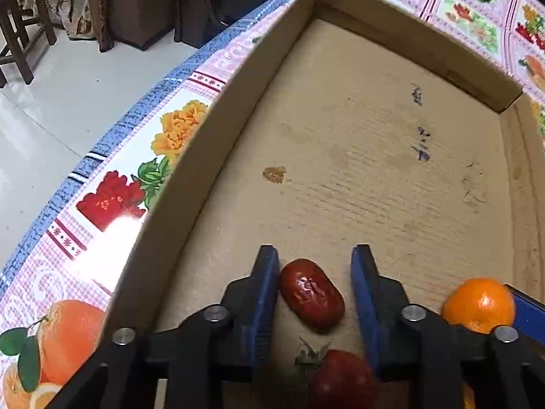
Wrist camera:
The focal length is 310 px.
closer to viewer the red tomato vs the red date ... The red tomato
the red date - width ... 0.8 inches
distance from camera to the shallow cardboard box ... 7.1 inches
